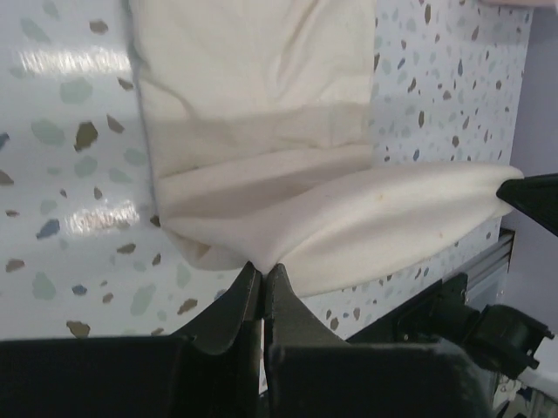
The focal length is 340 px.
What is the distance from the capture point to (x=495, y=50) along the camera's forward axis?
50.0 centimetres

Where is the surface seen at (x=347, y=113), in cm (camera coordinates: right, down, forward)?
(6.3, -9.9, 34.3)

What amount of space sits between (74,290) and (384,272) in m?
0.211

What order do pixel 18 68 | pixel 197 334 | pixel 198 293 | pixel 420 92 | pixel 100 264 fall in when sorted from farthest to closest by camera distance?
pixel 420 92 > pixel 198 293 > pixel 100 264 > pixel 18 68 > pixel 197 334

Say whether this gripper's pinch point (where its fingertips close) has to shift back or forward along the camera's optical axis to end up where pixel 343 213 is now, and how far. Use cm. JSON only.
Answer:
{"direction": "forward", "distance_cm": 3.8}

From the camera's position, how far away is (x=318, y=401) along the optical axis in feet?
0.098

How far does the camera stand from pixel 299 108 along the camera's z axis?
315 mm

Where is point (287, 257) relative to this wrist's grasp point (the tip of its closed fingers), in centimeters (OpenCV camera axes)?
(0.9, -0.3, 0.9)

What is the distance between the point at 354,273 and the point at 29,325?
0.218 m

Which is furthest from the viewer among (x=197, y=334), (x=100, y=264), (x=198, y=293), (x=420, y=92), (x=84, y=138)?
(x=420, y=92)

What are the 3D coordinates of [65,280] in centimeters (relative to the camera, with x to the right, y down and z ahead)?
(-15.1, 4.8, 23.3)

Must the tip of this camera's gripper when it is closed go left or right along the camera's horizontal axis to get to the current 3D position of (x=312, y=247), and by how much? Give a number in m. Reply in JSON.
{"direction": "right", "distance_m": 0.022}

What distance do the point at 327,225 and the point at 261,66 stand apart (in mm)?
170

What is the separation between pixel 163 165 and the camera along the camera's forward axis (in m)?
0.252

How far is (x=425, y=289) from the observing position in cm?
54.5

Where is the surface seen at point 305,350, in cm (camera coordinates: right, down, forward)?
(0.2, 1.4, 3.3)

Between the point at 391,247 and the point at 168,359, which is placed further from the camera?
the point at 391,247

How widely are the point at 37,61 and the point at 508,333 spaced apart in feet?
1.844

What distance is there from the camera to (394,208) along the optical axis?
0.208 metres

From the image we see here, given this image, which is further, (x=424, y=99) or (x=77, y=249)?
(x=424, y=99)

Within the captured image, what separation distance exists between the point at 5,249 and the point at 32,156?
0.061m

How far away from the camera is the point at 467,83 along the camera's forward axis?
47.7 centimetres

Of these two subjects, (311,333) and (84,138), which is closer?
(311,333)

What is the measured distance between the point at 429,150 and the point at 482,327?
0.836ft

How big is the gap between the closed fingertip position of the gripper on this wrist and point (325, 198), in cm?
6.1

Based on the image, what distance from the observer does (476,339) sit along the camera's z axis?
45.8 cm

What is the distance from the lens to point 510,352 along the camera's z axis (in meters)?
0.427
